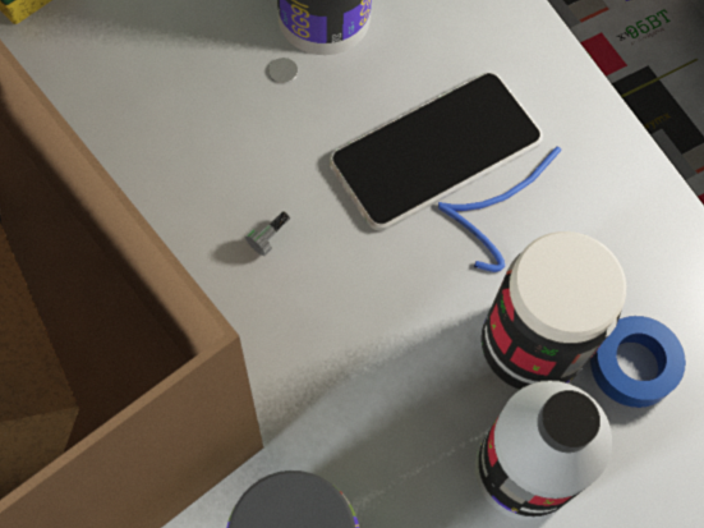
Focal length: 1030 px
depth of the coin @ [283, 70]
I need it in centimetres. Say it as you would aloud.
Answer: Seventy-six centimetres
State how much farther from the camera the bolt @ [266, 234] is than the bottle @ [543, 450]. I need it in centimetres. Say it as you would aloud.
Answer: Fifteen centimetres
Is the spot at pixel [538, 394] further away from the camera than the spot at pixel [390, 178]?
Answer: No
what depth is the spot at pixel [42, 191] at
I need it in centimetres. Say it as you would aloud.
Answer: Seventy-one centimetres
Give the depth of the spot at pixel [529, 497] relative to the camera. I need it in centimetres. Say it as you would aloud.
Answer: Fifty-eight centimetres
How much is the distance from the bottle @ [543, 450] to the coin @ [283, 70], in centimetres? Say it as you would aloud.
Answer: Thirty-five centimetres
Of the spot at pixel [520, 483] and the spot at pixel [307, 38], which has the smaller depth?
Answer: The spot at pixel [520, 483]
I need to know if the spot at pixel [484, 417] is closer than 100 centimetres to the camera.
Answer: Yes
